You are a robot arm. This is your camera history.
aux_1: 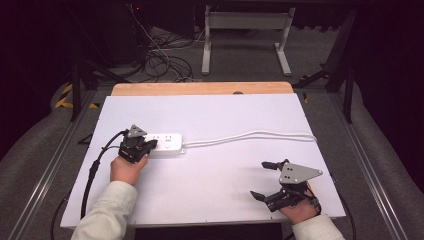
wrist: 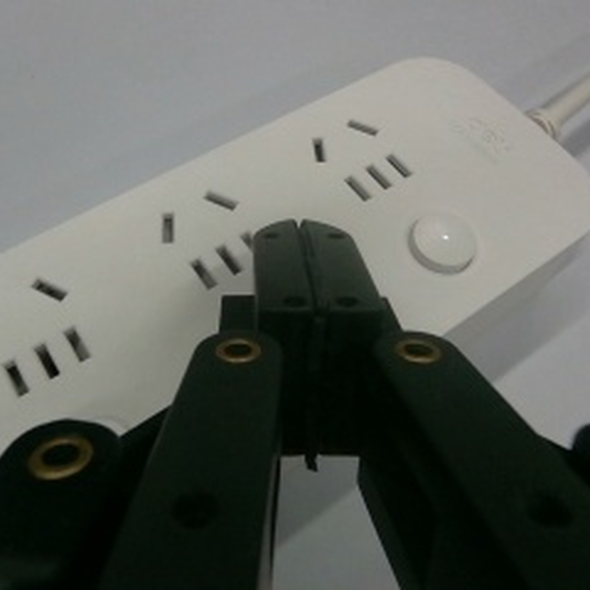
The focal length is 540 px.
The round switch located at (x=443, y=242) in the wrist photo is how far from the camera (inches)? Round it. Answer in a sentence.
The scene depth at the round switch located at (x=443, y=242) in the wrist photo is 5 inches.
